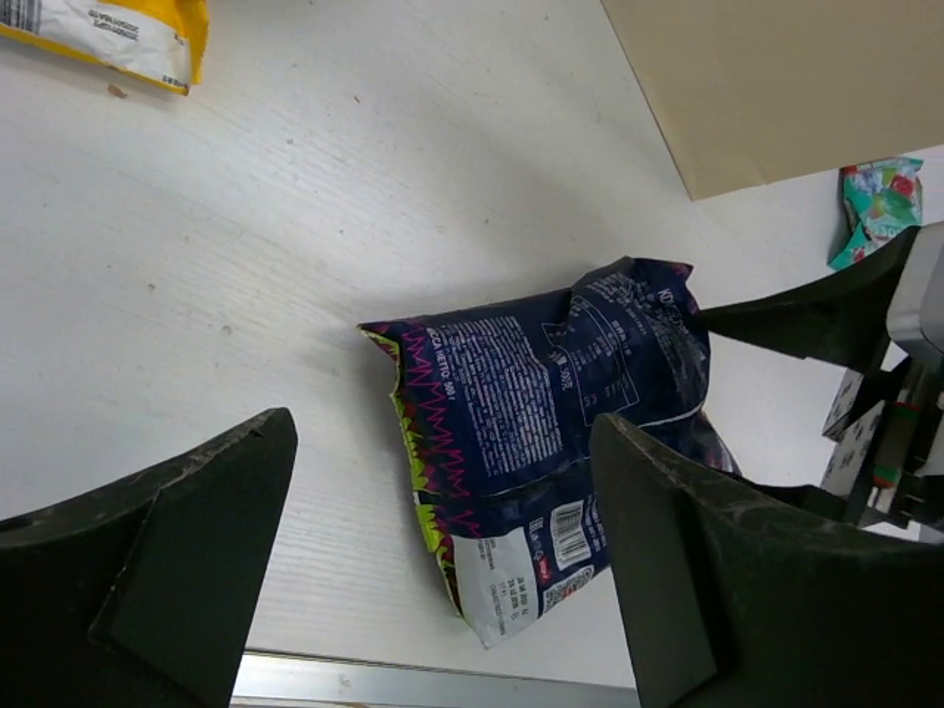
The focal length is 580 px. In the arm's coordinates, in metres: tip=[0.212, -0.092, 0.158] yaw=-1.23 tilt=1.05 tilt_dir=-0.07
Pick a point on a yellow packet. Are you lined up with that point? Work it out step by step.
Yellow packet: at (152, 40)
Spot straight below the gripper: (272, 403)
Error right in the image ≈ -0.056 m
Error up in the image ≈ 0.144 m
Image right, in the arm's axes = (cos(yaw), sin(yaw)) = (cos(-1.23), sin(-1.23)) = (0.334, -0.942)
Image up, in the arm's axes = (-sin(yaw), cos(yaw)) = (0.942, 0.334)
Move = error right × image right + error up × image up = -0.056 × (0.334, -0.942) + 0.144 × (0.942, 0.334) = (0.117, 0.101) m
New position = tip + move = (0.212, -0.092) + (0.117, 0.101) = (0.329, 0.009) m
Length of the move = √(0.117² + 0.101²) = 0.155 m
Lined up (within 0.02 m)? 0.155 ≥ 0.02, so no
